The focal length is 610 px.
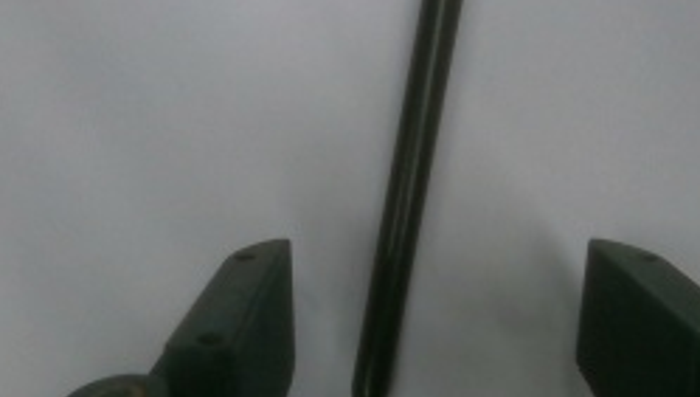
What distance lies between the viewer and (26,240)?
0.406 feet

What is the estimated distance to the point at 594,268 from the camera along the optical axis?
8.8 centimetres

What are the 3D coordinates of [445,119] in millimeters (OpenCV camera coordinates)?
(18, -15, 115)

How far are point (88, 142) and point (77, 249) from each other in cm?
2.1

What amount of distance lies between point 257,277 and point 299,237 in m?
0.036

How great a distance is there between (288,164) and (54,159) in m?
0.046

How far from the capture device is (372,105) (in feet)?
0.381

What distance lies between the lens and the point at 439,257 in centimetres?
11.5

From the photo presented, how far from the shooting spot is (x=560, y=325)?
0.372 ft

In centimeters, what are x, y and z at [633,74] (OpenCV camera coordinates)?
(5.2, -2.3, 11.1)

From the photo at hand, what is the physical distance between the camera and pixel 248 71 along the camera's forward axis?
4.66 inches

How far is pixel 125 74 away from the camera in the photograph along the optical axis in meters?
0.121

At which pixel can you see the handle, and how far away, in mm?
(414,187), 112 mm

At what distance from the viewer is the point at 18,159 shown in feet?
0.405

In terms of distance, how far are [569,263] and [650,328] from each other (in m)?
0.040
